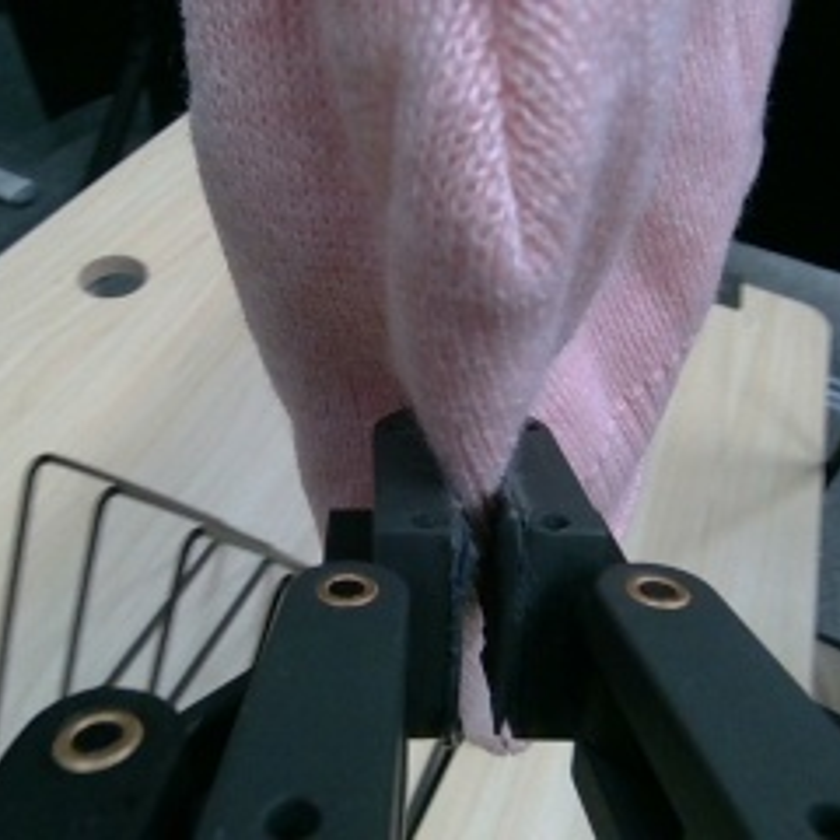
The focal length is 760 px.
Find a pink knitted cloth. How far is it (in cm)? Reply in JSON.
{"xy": [477, 159], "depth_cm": 7.9}
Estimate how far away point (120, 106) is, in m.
1.562
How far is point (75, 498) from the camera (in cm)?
44.0
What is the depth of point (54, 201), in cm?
165.8
